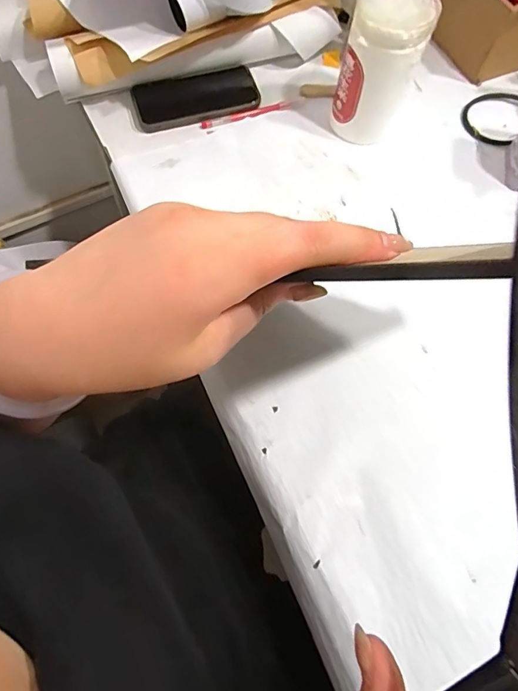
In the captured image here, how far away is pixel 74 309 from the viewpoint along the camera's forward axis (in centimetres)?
18.5

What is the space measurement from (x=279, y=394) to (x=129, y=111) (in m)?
0.438

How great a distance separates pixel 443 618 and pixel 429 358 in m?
0.233

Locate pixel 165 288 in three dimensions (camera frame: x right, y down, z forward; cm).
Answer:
(-3.6, -2.2, 17.2)

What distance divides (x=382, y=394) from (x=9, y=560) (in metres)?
0.353

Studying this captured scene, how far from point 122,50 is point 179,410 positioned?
1.428 ft

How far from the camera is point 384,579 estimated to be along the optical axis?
1.329 feet

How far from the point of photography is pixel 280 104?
605 millimetres

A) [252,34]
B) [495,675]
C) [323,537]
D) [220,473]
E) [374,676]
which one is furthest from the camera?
[252,34]

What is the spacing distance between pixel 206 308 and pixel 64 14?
0.602 metres

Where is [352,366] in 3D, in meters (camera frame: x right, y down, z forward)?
(0.094, 0.021, 0.474)

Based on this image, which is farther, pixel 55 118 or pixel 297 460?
pixel 55 118

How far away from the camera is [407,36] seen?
1.556ft

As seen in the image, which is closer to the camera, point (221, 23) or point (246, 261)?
point (246, 261)

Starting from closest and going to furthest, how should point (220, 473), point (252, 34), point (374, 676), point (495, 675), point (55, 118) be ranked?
point (495, 675) → point (374, 676) → point (220, 473) → point (252, 34) → point (55, 118)

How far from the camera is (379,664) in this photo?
0.586ft

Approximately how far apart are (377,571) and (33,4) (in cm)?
77.6

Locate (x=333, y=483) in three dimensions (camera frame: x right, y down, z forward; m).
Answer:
(0.067, 0.128, 0.431)

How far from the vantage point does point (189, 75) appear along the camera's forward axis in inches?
24.03

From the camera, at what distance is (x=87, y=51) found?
0.540 m

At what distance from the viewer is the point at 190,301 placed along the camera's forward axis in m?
0.173

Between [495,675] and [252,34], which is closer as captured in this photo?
[495,675]

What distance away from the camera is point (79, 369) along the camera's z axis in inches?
7.45
